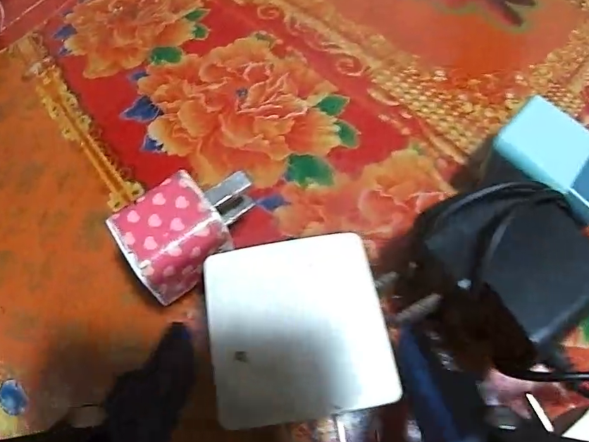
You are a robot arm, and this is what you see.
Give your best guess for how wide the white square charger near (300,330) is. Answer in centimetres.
4.6 cm
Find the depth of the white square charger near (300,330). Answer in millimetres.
110 mm
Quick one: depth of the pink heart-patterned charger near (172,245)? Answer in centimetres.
11.7 cm
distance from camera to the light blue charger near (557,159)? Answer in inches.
5.1 in
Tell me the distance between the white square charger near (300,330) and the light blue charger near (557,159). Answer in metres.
0.104 m
